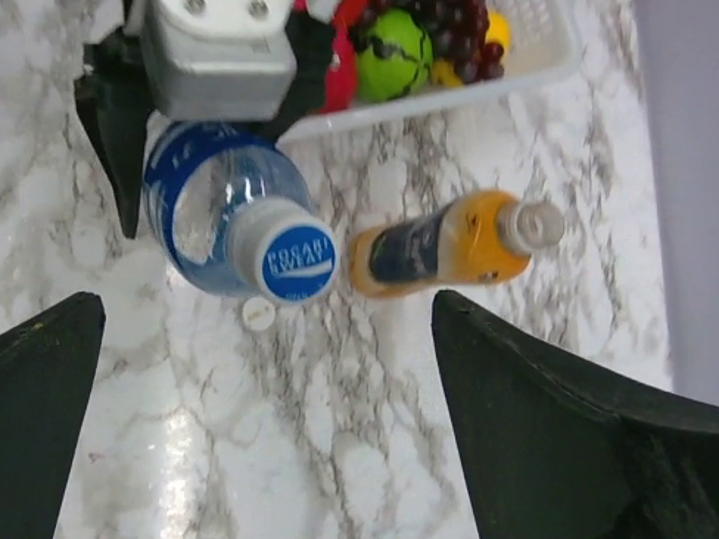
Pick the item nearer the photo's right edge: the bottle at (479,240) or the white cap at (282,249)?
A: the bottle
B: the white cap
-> A
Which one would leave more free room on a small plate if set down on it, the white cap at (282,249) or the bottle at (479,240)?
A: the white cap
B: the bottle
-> A
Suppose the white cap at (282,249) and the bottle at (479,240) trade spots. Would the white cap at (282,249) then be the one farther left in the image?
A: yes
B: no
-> B
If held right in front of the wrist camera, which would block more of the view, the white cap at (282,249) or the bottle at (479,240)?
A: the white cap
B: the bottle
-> B
